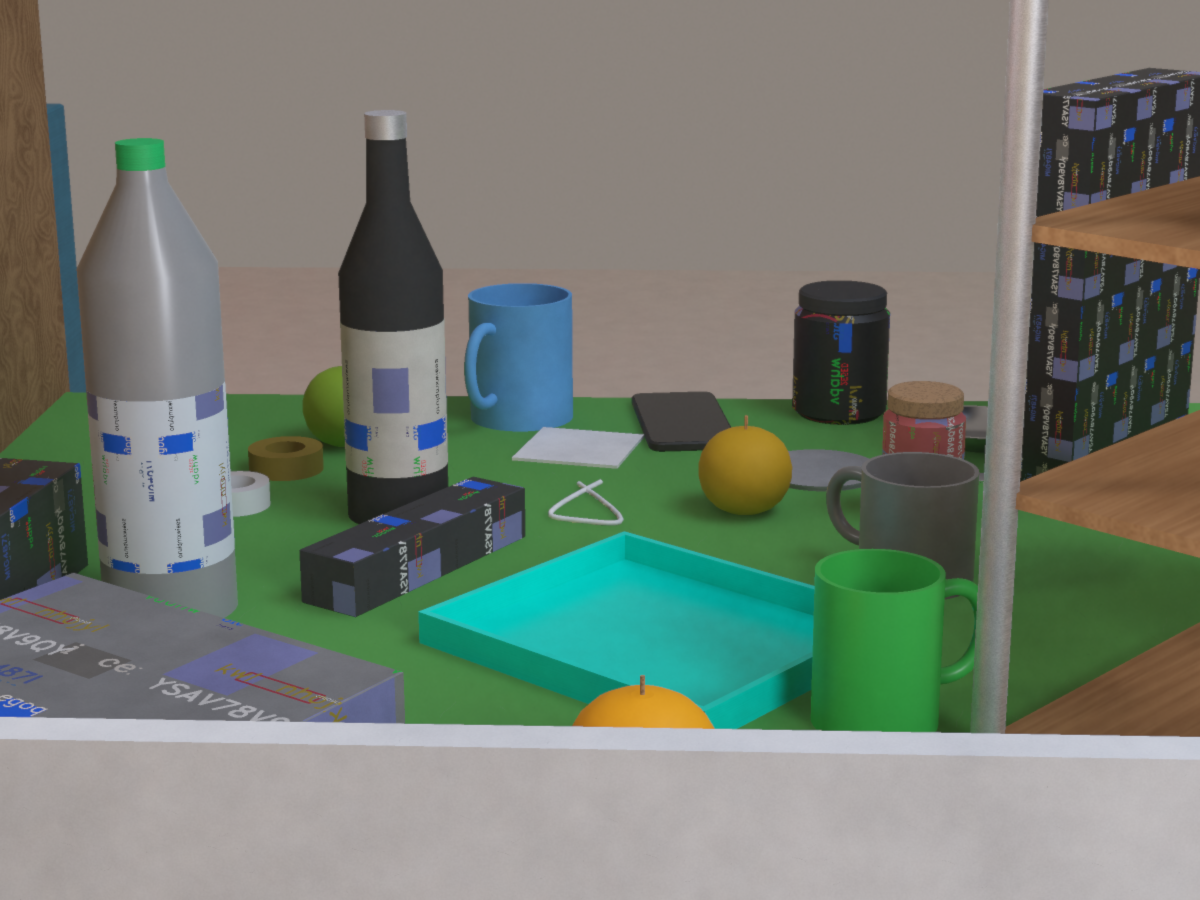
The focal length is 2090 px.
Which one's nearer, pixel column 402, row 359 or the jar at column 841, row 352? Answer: Pixel column 402, row 359.
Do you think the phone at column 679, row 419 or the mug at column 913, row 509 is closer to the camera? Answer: The mug is nearer.
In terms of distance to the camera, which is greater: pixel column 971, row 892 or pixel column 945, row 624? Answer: The more distant is pixel column 945, row 624.
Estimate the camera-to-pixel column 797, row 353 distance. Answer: Approximately 1.80 meters.
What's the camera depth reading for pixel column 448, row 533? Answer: About 1.45 meters from the camera.
